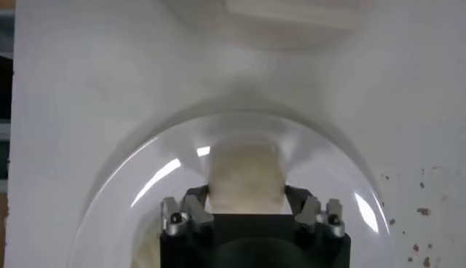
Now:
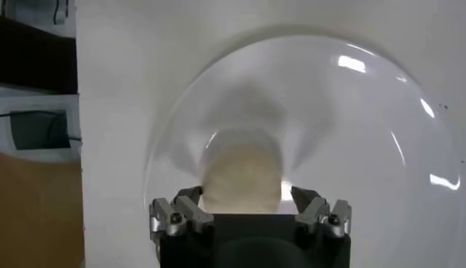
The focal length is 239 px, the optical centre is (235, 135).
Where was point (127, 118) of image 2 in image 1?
[62, 186]
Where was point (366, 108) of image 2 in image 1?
[307, 180]
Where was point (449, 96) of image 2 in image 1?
[389, 167]
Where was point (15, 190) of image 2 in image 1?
out of view
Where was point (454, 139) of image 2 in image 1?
[395, 210]
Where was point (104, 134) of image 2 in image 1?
[35, 202]
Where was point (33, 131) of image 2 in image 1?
out of view
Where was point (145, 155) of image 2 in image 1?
[78, 225]
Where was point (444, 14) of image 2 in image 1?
[382, 88]
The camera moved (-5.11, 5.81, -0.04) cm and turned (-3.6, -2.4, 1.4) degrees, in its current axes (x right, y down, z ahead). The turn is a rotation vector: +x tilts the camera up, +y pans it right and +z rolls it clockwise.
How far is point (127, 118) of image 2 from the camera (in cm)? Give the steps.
Match in image 1: (62, 186)
Lens distortion: small
With the camera's turn undone = (62, 186) rotated by (3.6, 2.4, -1.4) degrees = (80, 173)
Parallax in y = 173 - 118 = 55 px
Pixels from centre = 173 - 135 = 38 px
Depth = (focal length * move down - pixels from centre * move ahead) / parallax = (239 * 5.81 - 38 * (-0.04)) / 55 = (1388.59 - (-1.52)) / 55 = 1390.11 / 55 = 25.3 cm
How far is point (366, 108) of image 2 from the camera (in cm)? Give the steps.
Match in image 1: (307, 180)
Lens distortion: small
With the camera's turn undone = (307, 180) rotated by (3.6, 2.4, -1.4) degrees = (318, 163)
Parallax in y = 163 - 108 = 55 px
Pixels from centre = 163 - 135 = 28 px
Depth = (focal length * move down - pixels from centre * move ahead) / parallax = (239 * 5.81 - 28 * (-0.04)) / 55 = (1388.59 - (-1.12)) / 55 = 1389.71 / 55 = 25.3 cm
